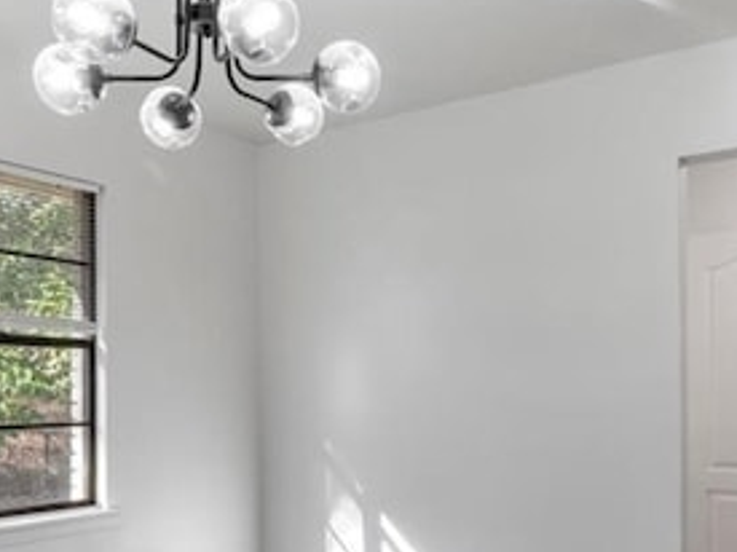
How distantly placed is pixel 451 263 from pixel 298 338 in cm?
95

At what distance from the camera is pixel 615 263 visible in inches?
139

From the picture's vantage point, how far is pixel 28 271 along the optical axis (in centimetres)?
358

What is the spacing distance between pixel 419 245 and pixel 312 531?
1529 millimetres

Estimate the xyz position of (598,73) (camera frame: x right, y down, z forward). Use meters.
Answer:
(0.92, -0.80, 3.64)

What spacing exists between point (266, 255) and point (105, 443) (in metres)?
1.36

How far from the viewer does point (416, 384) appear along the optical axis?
4024mm

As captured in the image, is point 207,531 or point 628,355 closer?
point 628,355

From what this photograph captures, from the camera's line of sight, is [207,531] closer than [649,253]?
No

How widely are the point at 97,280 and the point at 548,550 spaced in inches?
87.6

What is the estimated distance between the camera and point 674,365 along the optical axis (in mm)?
3346

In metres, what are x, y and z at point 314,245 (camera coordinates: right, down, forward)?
(-0.27, -0.14, 4.45)

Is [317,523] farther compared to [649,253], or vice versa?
[317,523]

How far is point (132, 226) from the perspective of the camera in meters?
3.95

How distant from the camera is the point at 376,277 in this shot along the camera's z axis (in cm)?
422

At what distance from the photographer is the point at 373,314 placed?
420cm

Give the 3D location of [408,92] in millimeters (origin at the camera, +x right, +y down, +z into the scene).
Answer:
(172, -778, 3898)

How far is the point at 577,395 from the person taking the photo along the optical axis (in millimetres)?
3557

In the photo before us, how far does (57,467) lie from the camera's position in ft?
11.9

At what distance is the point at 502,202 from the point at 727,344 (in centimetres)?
170

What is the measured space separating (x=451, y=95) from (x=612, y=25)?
0.87 meters
